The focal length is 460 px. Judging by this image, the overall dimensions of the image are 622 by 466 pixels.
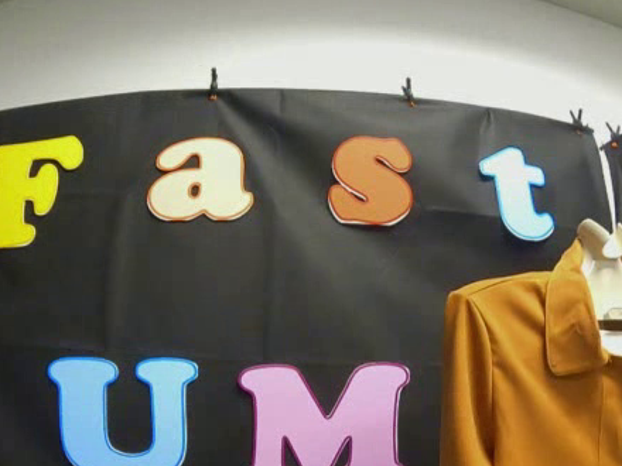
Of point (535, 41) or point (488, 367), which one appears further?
point (535, 41)

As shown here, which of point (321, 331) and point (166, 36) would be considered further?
point (166, 36)

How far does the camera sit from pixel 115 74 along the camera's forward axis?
117.0 cm

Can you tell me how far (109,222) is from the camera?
988 mm

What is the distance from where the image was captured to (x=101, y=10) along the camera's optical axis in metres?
1.28

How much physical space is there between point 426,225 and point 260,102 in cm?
54.5

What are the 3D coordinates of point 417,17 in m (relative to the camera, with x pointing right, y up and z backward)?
(0.374, 0.876, -1.418)

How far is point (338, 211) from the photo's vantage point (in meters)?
1.08

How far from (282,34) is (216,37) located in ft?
0.63

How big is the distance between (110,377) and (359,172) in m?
0.79

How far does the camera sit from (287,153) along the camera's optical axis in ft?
3.69

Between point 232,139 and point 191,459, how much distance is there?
85.5 centimetres

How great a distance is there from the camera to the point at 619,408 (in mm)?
397

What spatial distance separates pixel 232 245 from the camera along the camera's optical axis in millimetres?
1016

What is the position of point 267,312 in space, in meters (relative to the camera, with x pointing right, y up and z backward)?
(-0.092, -0.195, -0.972)

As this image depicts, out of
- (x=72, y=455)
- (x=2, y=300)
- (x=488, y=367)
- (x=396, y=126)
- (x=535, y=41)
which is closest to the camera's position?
(x=488, y=367)

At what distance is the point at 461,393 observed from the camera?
1.398 ft
